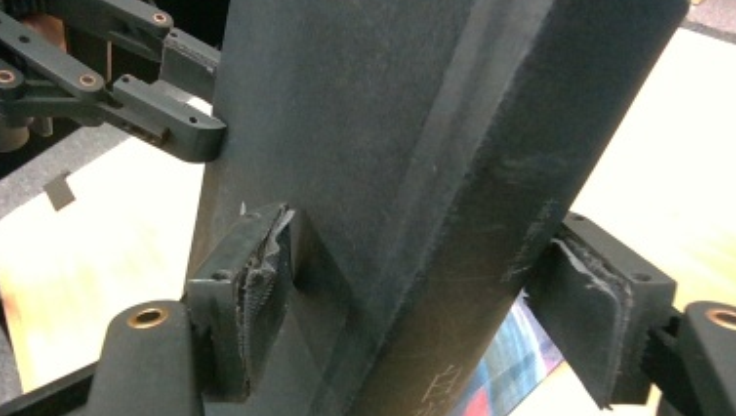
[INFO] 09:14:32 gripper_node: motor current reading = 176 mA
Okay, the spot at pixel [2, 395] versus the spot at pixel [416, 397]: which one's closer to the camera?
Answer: the spot at pixel [416, 397]
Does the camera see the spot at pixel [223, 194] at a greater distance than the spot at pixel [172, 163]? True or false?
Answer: false
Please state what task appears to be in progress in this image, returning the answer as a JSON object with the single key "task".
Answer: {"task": "grasping or holding an object between two gripper fingers"}
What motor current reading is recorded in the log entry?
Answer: The recorded motor current is 176 mA.
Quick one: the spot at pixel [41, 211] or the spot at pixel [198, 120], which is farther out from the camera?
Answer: the spot at pixel [41, 211]
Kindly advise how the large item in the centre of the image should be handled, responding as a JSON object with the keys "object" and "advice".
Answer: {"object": "large dark item resembling a hardcover book", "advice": "Grip it firmly but gently on both sides, keep it steady, and avoid scraping its worn edges."}
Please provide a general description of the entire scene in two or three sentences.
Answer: A large, dark item resembling a hardcover book stands between black gripper fingers whose pads appear worn. Beneath it is a pale surface, with a multicoloured item partly visible below. Further black jointed parts can be seen at the upper left.
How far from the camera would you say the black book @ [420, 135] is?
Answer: 6.6 cm
